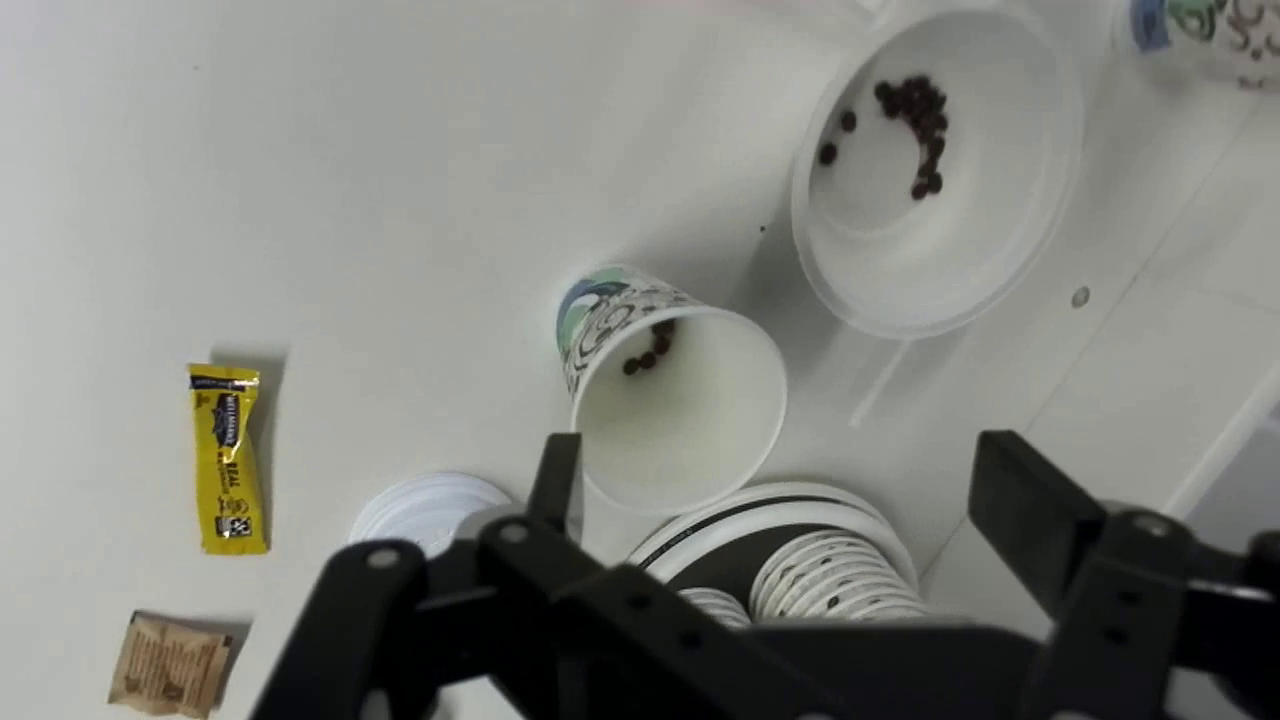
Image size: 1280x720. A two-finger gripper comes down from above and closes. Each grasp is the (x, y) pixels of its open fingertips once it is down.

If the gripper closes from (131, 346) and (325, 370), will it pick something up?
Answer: No

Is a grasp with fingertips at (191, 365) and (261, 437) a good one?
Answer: No

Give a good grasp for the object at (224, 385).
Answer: [[171, 463], [285, 462]]

